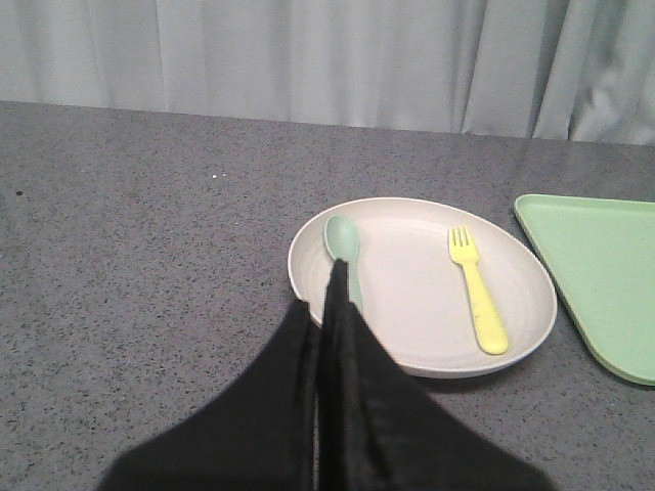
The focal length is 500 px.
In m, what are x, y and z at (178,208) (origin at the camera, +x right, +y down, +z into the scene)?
(-0.159, -0.016, 0.535)

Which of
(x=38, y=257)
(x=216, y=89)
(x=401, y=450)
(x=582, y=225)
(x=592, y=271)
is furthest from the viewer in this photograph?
(x=216, y=89)

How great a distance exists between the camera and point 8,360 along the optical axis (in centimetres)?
35.8

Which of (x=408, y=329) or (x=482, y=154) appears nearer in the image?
(x=408, y=329)

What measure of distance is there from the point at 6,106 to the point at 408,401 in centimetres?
82.7

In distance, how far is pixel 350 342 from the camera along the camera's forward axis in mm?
98

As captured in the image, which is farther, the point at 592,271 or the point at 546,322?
the point at 592,271

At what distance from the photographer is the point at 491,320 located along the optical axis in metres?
0.41

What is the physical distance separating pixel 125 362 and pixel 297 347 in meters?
0.31

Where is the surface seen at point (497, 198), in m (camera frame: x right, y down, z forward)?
(0.202, -0.028, 0.600)

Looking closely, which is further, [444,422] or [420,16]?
[420,16]

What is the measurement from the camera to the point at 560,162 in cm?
69.7

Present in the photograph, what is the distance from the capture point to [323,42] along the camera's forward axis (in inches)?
27.05

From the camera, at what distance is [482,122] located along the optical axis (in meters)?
0.75

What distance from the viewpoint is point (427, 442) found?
65 millimetres

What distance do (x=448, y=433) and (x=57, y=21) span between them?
2.533ft

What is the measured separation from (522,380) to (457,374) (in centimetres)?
6.4

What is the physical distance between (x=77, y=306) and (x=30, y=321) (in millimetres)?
34

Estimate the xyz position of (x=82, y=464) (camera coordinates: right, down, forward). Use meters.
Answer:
(-0.145, 0.143, 0.299)

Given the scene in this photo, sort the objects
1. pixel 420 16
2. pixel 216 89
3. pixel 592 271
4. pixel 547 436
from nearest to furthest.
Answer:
pixel 547 436
pixel 592 271
pixel 420 16
pixel 216 89

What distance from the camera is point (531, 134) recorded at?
2.507 feet

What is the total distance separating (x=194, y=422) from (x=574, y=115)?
2.672 ft

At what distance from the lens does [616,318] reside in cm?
43.5
